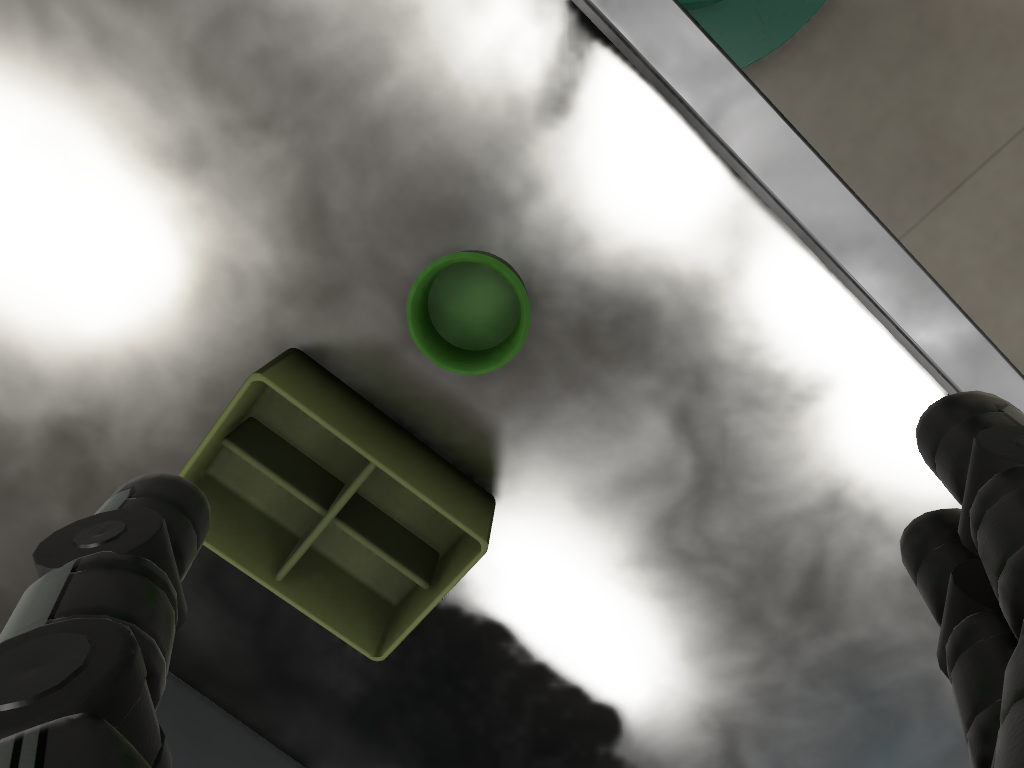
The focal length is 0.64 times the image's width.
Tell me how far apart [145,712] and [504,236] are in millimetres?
249

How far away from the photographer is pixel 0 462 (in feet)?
1.161

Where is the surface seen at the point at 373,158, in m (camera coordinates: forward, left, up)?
(0.293, 0.061, 0.100)

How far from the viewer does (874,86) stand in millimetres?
1075

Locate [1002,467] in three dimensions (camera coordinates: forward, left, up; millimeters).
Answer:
(90, -67, -11)

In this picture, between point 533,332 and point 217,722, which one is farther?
point 217,722

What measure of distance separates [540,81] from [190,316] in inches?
7.77

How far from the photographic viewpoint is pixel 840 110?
1.089m

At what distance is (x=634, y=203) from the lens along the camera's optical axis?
293 mm

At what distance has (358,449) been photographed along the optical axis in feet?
0.947

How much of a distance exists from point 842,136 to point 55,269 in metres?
1.152

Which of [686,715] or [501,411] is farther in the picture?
[686,715]

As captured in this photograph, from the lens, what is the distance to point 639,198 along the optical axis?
29.2 centimetres

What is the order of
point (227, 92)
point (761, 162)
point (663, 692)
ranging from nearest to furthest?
1. point (761, 162)
2. point (227, 92)
3. point (663, 692)

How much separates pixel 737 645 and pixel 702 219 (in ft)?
0.752

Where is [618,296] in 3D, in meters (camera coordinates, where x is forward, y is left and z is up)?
(0.306, -0.049, 0.040)

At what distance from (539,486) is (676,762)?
196mm

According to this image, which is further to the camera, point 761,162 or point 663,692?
point 663,692

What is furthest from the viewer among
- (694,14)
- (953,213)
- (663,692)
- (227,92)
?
(953,213)

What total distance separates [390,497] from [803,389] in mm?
210

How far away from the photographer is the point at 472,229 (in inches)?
11.83

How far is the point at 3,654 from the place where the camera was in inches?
3.03

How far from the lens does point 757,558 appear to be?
344mm
